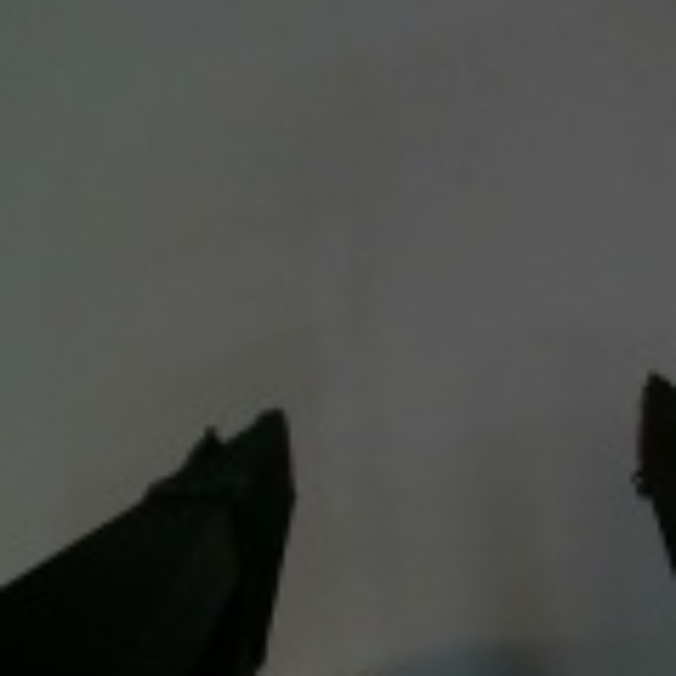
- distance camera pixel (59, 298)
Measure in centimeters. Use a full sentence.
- From the viewpoint of this photo, pixel (59, 298) is 26.4 centimetres away.
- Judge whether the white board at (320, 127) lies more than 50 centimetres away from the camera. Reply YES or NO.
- NO
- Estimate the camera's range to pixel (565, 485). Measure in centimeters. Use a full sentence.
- Relative to the camera, pixel (565, 485) sits at a depth of 21.2 centimetres.
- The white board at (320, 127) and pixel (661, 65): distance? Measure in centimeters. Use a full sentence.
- The 3D distance between the white board at (320, 127) and pixel (661, 65) comes to 9.4 centimetres.
